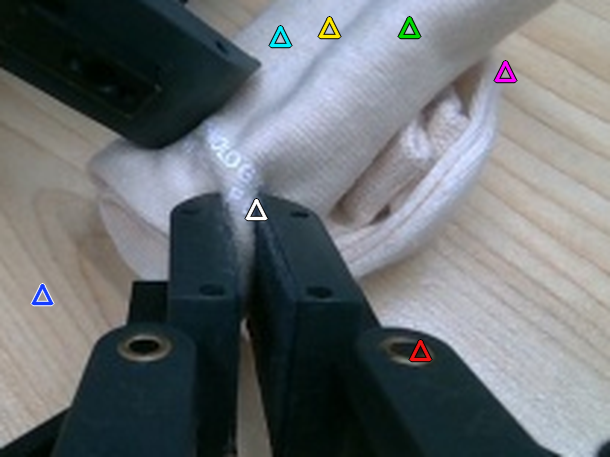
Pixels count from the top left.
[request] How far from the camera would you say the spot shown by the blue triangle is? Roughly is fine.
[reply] about 11 centimeters
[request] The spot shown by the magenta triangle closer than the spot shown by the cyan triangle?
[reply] nope
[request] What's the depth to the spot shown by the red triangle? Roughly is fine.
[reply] about 7 centimeters
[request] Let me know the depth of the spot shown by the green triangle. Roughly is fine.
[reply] about 9 centimeters
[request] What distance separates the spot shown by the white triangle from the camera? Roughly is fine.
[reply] about 9 centimeters
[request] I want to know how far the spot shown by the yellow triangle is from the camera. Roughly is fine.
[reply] about 10 centimeters
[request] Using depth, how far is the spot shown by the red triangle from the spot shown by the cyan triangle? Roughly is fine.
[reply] about 6 centimeters
